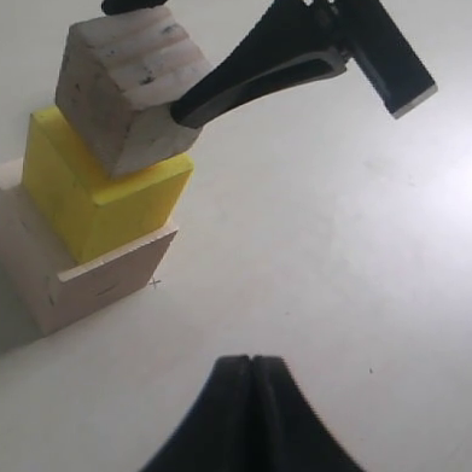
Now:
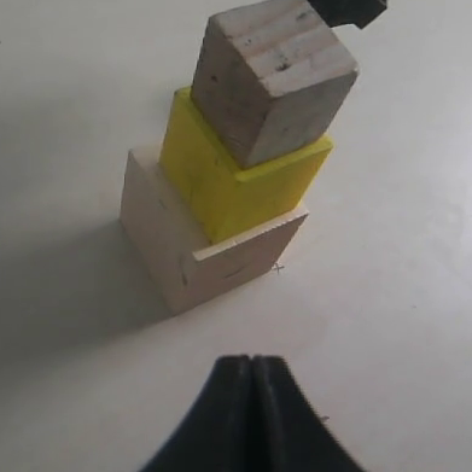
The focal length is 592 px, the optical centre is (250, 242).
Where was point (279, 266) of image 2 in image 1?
[155, 280]
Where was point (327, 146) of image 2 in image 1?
[189, 167]
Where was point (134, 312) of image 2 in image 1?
[2, 335]
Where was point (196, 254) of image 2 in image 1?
[60, 275]
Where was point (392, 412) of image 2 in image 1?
hidden
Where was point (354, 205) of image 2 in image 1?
[230, 218]
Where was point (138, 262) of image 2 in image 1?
[5, 283]
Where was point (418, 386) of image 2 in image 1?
hidden
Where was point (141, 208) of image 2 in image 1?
[5, 228]
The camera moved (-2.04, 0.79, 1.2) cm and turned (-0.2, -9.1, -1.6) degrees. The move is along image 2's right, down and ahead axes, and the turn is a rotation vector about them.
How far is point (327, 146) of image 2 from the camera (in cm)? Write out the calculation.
Match in image 1: (189, 167)
Lens distortion: small
Without the rotation = (189, 167) rotated by (0.2, 9.1, 1.6) degrees = (285, 165)
Parallax in x = 285 - 327 = -42 px
Pixels from centre = 285 - 250 = 35 px
Depth = (focal length · move right - pixels from centre · move ahead) / parallax = (592 · (-2.04) - 35 · 1.2) / (-42) = (-1207.68 - 42) / (-42) = -1249.68 / (-42) = 29.8 cm
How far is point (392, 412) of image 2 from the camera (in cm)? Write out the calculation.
Match in image 1: hidden, so can't triangulate
Depth ≈ 38.4 cm
